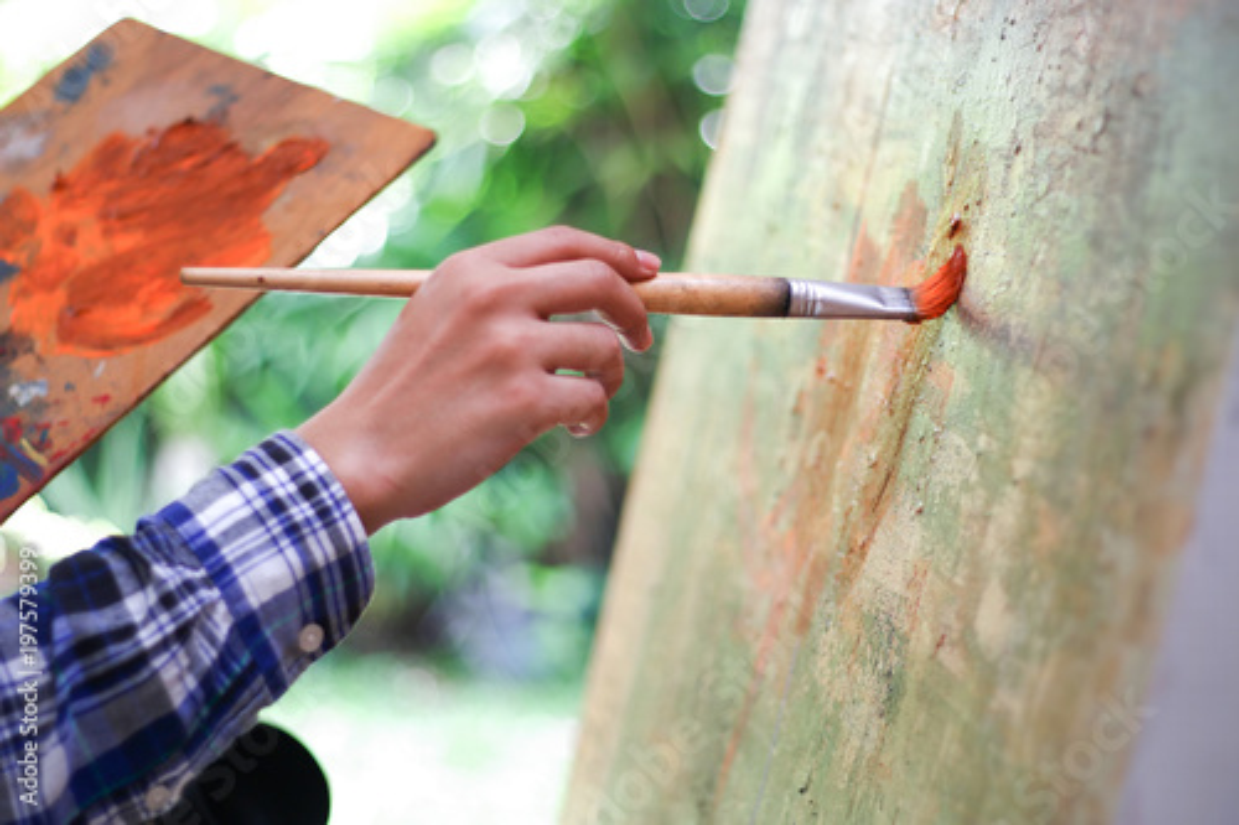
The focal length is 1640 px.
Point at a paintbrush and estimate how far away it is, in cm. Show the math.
Location: (650, 291)
Opposite edges: (182, 276), (955, 298)
Size in pixels = √((955 - 182)² + (298 - 276)²) = 773 px
Real size ≈ 28.7 cm
Depth = focal length × real size / size in pixels = 1640 × 28.7 / 773 = 60.9 cm
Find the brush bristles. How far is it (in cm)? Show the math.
Location: (942, 286)
Opposite edges: (918, 318), (965, 253)
Size in pixels = √((965 - 918)² + (318 - 253)²) = 80 px
Real size ≈ 3.0 cm
Depth = focal length × real size / size in pixels = 1640 × 3.0 / 80 = 61.5 cm
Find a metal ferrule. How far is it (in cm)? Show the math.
Location: (848, 301)
Opposite edges: (791, 296), (915, 308)
Size in pixels = √((915 - 791)² + (308 - 296)²) = 125 px
Real size ≈ 4.7 cm
Depth = focal length × real size / size in pixels = 1640 × 4.7 / 125 = 61.7 cm
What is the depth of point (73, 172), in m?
0.779
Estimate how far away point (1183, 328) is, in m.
0.471
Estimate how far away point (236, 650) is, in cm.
55.9
